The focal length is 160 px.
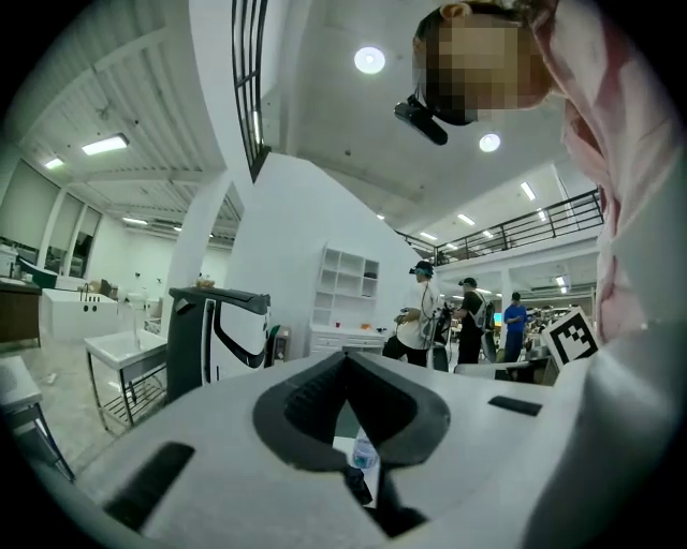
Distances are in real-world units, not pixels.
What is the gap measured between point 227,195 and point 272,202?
2.416 feet

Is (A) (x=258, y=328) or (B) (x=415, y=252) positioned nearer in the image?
(A) (x=258, y=328)

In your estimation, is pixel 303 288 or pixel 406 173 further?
pixel 406 173

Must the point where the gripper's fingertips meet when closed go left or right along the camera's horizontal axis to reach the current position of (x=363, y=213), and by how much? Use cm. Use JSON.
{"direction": "right", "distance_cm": 36.0}

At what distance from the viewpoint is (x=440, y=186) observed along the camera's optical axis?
5310 mm

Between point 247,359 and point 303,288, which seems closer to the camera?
point 247,359

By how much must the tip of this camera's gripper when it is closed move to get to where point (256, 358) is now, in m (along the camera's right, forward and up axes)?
(-0.626, 0.875, -0.544)

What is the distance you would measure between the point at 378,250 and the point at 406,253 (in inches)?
26.52

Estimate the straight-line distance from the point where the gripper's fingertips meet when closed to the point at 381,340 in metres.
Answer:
2.224

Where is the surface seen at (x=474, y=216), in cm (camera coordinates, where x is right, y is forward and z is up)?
(599.1, 602.6, 266.1)

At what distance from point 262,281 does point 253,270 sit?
0.689 feet

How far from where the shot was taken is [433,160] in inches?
172.10

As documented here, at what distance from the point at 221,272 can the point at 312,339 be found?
4.095m

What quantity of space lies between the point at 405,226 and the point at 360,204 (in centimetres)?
615.9

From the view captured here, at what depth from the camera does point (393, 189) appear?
20.374ft

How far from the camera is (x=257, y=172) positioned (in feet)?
8.120

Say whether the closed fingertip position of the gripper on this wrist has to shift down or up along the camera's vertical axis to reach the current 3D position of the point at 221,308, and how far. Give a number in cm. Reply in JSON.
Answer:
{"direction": "down", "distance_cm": 16.5}

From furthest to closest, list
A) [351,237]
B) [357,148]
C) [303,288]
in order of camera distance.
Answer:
[357,148] > [351,237] > [303,288]

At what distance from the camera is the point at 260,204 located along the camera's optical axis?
7.870 ft

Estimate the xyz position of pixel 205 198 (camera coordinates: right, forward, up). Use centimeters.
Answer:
(-144.6, 130.2, 78.7)

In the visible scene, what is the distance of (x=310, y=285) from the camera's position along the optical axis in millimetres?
2465

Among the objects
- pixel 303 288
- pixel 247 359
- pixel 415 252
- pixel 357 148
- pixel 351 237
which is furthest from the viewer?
pixel 357 148

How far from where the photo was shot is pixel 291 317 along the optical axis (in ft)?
7.571

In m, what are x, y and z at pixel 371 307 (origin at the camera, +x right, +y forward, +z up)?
(0.468, 2.674, -0.561)

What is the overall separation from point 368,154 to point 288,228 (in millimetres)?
4467

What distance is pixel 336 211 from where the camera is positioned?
280.0 cm

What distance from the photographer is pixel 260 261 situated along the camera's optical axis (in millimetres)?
2283
